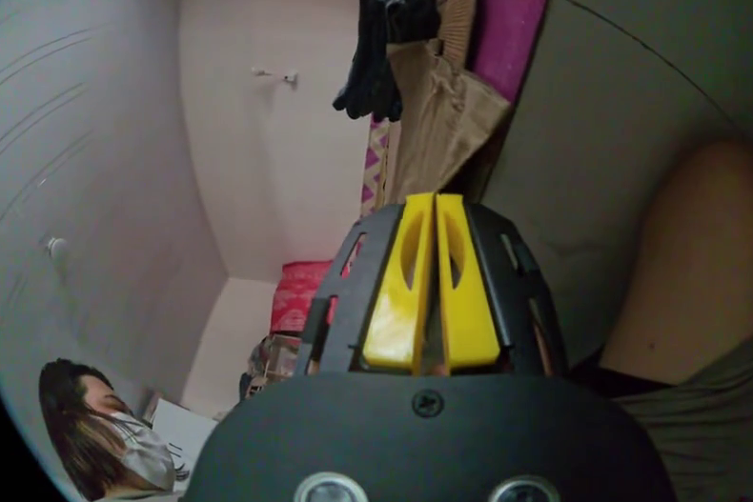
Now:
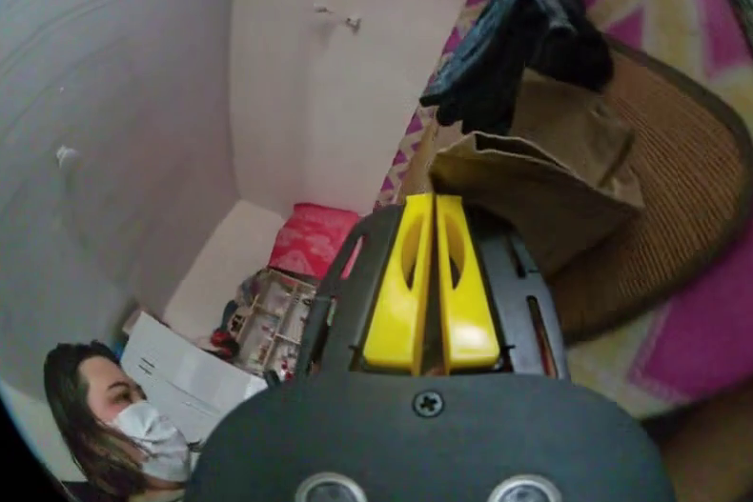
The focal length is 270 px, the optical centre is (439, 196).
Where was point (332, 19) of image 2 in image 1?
[271, 80]
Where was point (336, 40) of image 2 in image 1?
[279, 99]
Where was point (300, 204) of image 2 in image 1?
[288, 264]
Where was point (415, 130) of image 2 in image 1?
[373, 163]
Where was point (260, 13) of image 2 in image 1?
[209, 92]
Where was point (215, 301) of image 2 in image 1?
[229, 377]
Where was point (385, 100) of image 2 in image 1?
[337, 143]
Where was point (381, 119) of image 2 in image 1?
[339, 162]
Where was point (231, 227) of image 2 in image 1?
[227, 303]
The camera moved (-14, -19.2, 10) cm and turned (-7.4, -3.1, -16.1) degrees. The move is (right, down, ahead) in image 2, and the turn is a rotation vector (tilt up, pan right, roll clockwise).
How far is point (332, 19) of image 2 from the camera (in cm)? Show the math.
Same point in image 1: (271, 80)
Lens distortion: too large to triangulate
Depth by eye ~ 184.7 cm
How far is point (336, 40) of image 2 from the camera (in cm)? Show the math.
Same point in image 1: (279, 99)
Lens distortion: too large to triangulate
Depth by eye ~ 197.3 cm
